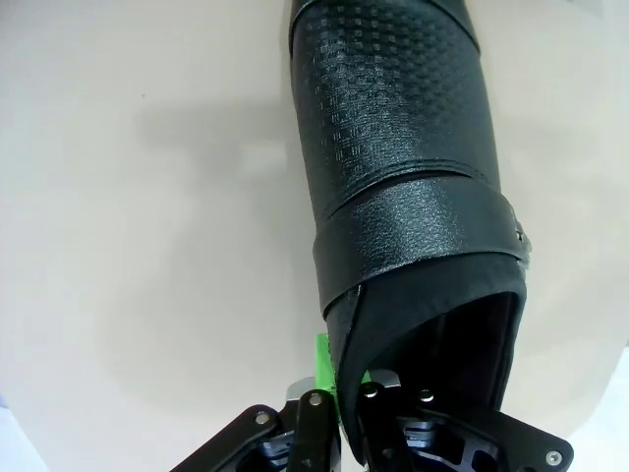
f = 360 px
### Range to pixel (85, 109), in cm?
The camera is 14 cm from pixel (85, 109).

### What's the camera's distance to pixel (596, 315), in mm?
255 mm, roughly.

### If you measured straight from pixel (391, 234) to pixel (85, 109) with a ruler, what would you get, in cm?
They're about 16 cm apart.

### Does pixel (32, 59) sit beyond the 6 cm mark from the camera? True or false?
true

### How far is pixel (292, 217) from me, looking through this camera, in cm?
Looks like 18 cm.

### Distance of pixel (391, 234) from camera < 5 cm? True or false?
false

